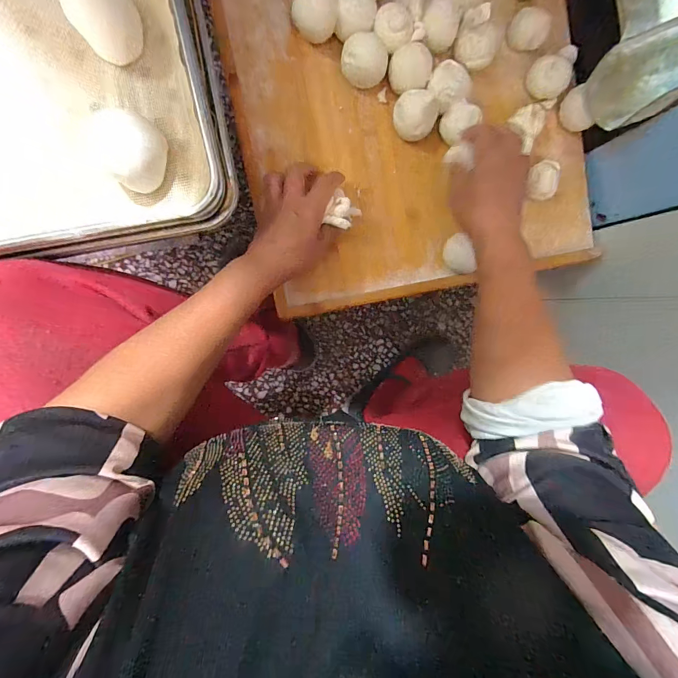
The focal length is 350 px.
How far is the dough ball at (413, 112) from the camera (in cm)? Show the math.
Edges: (415, 89), (415, 142)
Real size: about 6.2 cm
Apparent size = 142 - 89 = 53 px
Distance from the camera = focal length * real size / apparent size = 350 * 6.2 / 53 = 40.9 cm
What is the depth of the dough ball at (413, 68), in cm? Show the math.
Edges: (411, 41), (411, 89)
Real size: about 5.5 cm
Apparent size = 89 - 41 = 48 px
Distance from the camera = focal length * real size / apparent size = 350 * 5.5 / 48 = 40.1 cm
